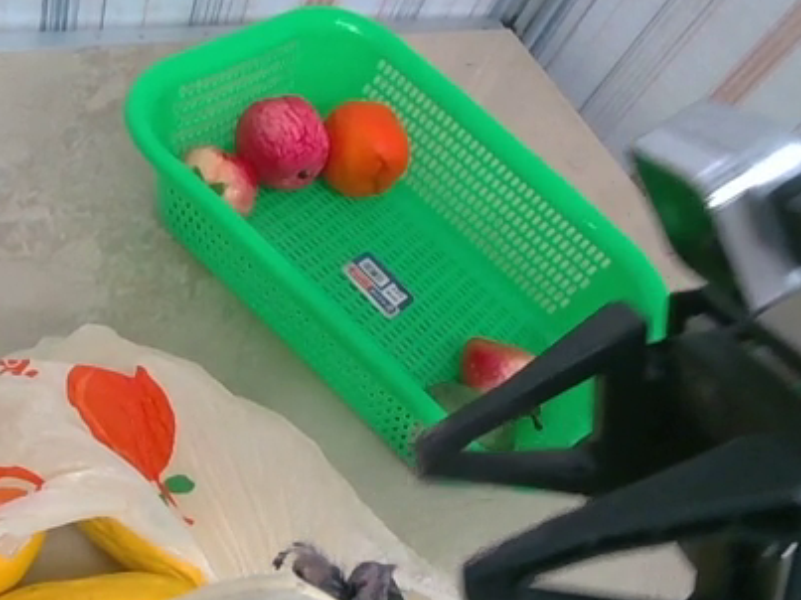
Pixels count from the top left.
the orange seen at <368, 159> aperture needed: 6cm.
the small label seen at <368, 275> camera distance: 60cm.
